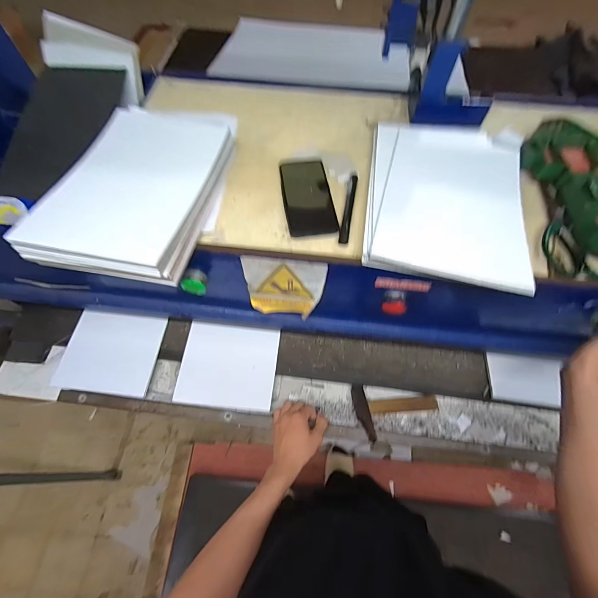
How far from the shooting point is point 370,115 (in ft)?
1.994

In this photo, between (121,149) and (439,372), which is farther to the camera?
(439,372)

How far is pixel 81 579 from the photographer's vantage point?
1245 millimetres

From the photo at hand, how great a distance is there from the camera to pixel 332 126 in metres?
0.589

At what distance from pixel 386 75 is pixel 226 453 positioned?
5.712 feet

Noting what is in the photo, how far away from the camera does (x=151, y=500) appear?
54.59 inches

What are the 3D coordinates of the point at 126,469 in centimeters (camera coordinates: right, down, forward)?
(-80.1, 79.1, 144.6)

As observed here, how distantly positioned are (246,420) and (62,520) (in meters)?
1.343

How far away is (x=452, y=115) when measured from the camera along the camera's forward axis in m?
0.559

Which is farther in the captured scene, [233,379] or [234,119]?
[233,379]

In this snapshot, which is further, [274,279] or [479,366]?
[479,366]

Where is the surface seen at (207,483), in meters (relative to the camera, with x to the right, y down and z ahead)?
(-0.389, 0.781, 1.323)

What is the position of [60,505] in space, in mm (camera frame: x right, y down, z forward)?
(-1029, 888, 1344)

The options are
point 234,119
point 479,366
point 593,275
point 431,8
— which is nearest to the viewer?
point 593,275

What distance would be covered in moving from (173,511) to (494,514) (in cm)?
129.9

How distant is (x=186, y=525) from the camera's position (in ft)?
4.096

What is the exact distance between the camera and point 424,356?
68.0 centimetres

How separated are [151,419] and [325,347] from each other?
125.7 centimetres

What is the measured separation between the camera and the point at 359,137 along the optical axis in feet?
1.879

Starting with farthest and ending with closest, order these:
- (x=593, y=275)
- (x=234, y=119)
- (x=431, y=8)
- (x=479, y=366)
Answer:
(x=479, y=366) > (x=234, y=119) > (x=431, y=8) > (x=593, y=275)

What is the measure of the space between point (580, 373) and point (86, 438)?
6.288 ft

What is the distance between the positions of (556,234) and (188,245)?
1.779 ft

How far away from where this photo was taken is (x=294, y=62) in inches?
56.19
